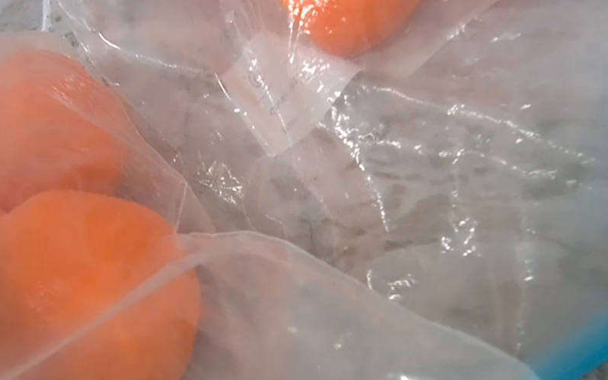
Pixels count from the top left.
Question: Who's closer to the camera, the spot at (285,201) or the spot at (550,275)?
Answer: the spot at (550,275)

Question: How much distance separates the camera from the spot at (592,291)?
Answer: 17.2 cm

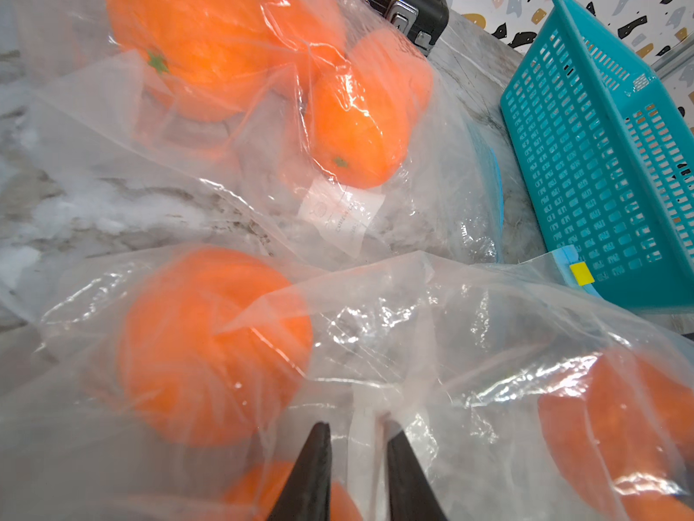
Question: Who's closer to the camera, the spot at (653,166) or the spot at (316,102)?
Answer: the spot at (316,102)

Question: How much distance separates the camera from the spot at (377,86)?
Answer: 15.5 cm

